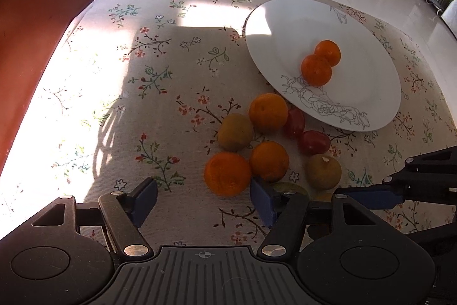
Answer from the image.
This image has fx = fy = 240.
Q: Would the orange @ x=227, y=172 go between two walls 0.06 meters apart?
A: yes
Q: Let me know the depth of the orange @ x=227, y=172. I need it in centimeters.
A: It's roughly 16 centimeters from the lens.
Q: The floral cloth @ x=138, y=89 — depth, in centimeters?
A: Looks like 22 centimeters.
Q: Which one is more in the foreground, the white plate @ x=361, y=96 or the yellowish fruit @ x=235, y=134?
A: The nearer one is the yellowish fruit.
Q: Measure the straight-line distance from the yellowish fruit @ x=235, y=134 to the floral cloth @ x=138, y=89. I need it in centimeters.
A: About 10 centimeters apart.
